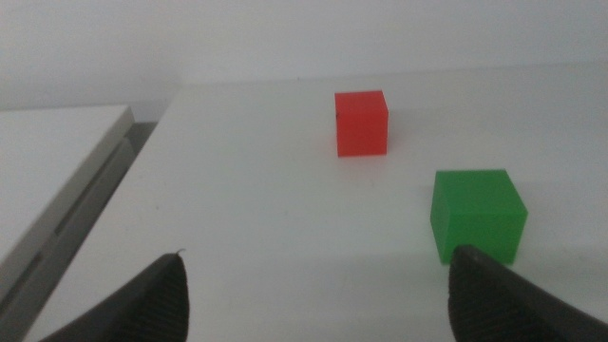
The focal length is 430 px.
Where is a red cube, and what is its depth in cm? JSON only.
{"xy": [361, 121], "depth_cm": 41.8}
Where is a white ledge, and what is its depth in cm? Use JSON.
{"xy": [47, 180], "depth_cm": 45.0}
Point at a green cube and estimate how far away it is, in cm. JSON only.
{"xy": [479, 214], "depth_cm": 28.6}
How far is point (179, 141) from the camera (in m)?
0.500
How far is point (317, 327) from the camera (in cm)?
28.0
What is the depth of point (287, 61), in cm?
61.2
